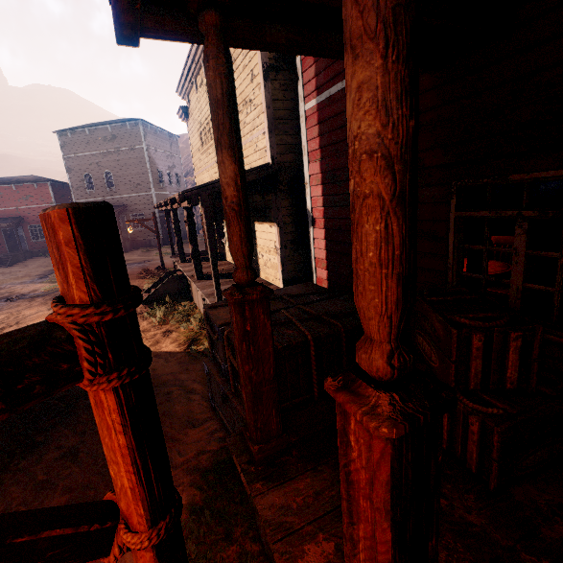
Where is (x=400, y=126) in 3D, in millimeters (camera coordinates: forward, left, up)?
(875, -337, 442)

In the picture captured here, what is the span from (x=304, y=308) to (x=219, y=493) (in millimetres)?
2513

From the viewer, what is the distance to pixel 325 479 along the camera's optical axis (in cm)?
268

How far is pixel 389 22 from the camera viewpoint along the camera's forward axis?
2.66ft

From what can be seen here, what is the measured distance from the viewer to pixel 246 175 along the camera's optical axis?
7263 millimetres

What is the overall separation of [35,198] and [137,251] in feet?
36.4

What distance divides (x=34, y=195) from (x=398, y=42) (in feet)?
119

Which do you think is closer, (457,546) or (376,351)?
(376,351)

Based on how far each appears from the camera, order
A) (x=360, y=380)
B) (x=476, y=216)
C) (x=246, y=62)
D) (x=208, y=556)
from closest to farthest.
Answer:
1. (x=360, y=380)
2. (x=208, y=556)
3. (x=476, y=216)
4. (x=246, y=62)

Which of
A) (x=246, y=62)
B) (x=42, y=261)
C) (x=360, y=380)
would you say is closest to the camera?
(x=360, y=380)

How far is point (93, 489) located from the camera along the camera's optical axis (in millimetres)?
3911

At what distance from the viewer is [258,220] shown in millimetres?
9000

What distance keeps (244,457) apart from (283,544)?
887mm

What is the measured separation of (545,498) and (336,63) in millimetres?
5830

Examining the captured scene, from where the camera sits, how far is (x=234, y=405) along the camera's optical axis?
13.1 feet

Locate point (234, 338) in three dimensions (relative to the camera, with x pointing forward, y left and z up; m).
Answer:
(2.78, 0.43, -0.51)

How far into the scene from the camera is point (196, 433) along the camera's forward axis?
4.74 meters

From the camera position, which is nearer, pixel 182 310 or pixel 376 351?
pixel 376 351

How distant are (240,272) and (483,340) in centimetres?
201

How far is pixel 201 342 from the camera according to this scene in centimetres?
781

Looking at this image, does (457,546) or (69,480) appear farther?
(69,480)

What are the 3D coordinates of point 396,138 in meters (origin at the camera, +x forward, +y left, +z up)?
(0.88, -0.33, 0.41)

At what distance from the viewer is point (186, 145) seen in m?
72.7
